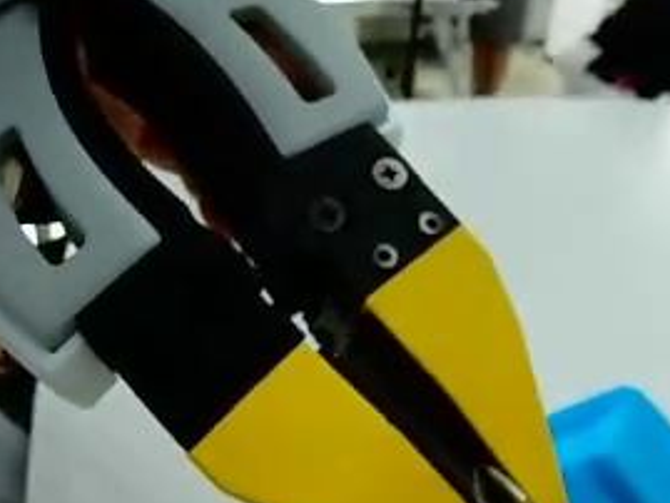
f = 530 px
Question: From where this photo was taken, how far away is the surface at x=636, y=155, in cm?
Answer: About 62.5 cm

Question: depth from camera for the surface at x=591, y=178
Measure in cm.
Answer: About 55.9 cm

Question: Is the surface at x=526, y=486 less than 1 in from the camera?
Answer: No

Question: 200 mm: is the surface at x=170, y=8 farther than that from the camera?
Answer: No

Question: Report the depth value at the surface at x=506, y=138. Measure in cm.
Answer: About 65.5 cm

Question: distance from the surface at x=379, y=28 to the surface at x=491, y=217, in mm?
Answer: About 2241 mm

